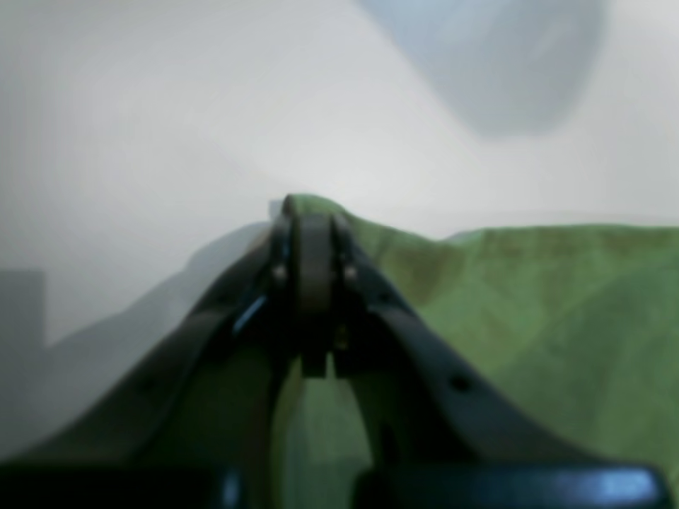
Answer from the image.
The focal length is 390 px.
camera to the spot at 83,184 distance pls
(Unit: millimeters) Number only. 98
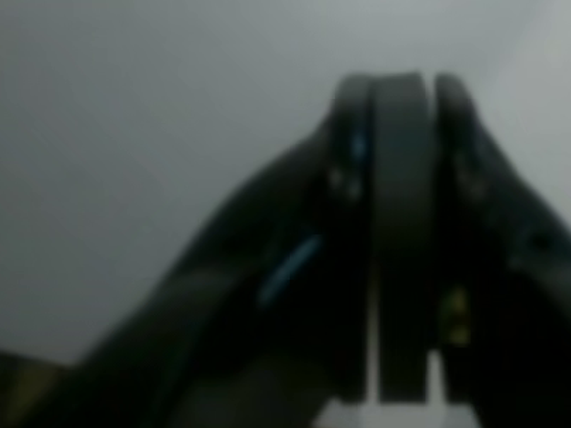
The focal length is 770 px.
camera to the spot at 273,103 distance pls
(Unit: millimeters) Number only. 195
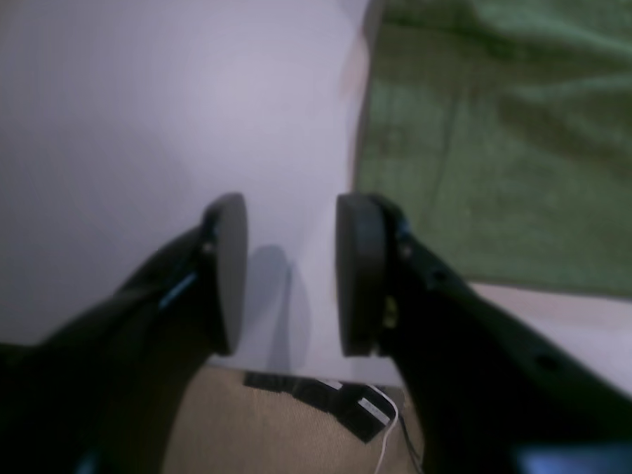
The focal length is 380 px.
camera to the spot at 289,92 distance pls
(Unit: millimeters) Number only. 170
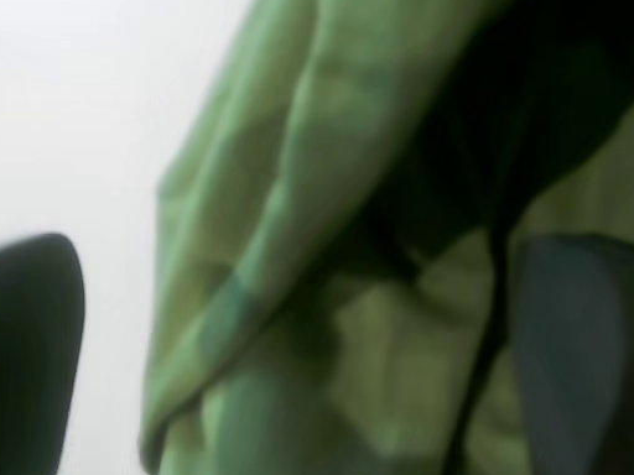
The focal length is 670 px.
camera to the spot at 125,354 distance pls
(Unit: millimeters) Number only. 212
